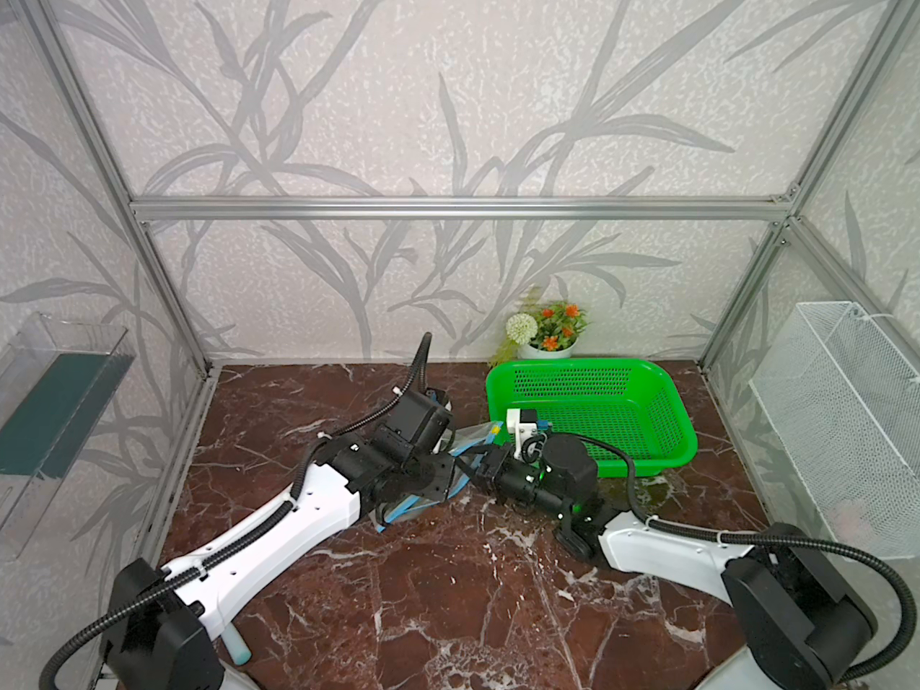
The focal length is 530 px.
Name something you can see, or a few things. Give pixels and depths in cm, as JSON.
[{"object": "small flower pot", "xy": [553, 331], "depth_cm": 109.2}, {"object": "white wire basket", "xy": [872, 475], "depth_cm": 79.6}]
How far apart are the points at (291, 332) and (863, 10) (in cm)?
111.0
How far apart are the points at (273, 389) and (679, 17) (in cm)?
97.6
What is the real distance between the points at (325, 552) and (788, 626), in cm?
69.5
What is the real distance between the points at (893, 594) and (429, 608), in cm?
60.7
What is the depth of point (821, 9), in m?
0.755
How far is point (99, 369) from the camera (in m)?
0.716
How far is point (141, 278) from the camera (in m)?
1.037
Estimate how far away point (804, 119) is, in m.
0.864
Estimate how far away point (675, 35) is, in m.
0.779
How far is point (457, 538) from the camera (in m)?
0.956
